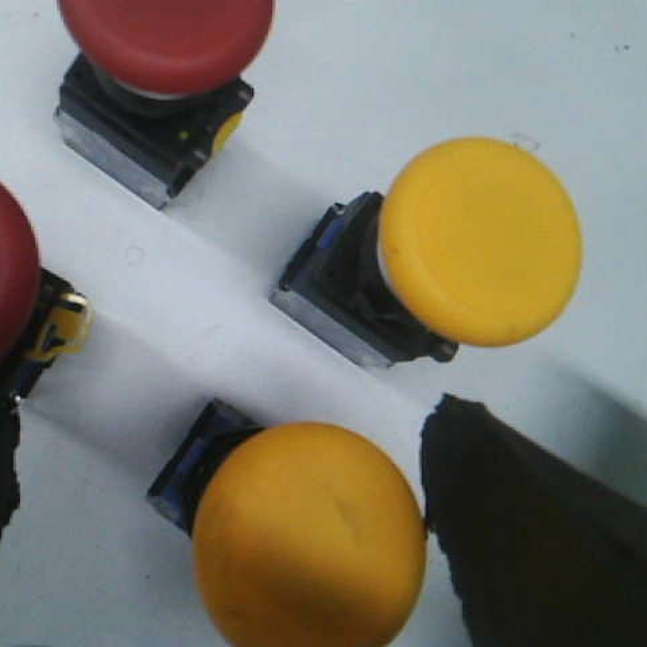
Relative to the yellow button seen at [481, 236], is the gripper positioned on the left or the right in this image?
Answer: Left.
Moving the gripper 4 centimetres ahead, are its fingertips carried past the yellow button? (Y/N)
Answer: Y.
